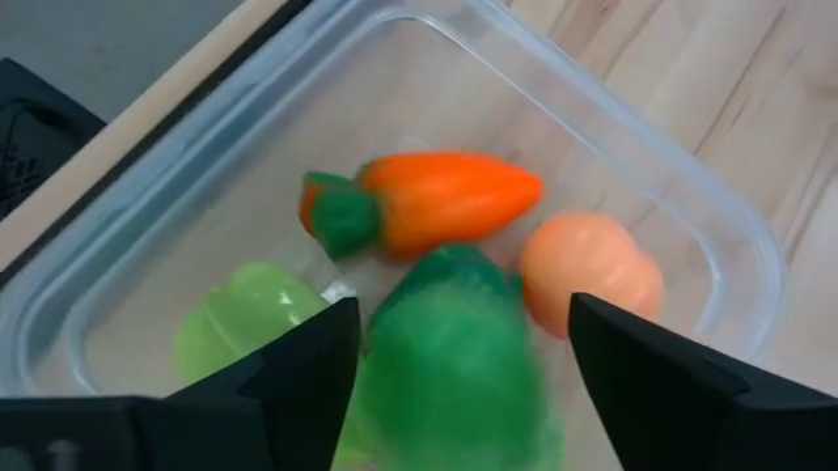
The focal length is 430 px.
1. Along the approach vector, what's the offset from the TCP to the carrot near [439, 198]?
Roughly 1.7 inches.
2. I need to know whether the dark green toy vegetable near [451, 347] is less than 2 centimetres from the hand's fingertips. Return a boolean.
True
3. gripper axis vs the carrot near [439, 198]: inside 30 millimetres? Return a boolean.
True
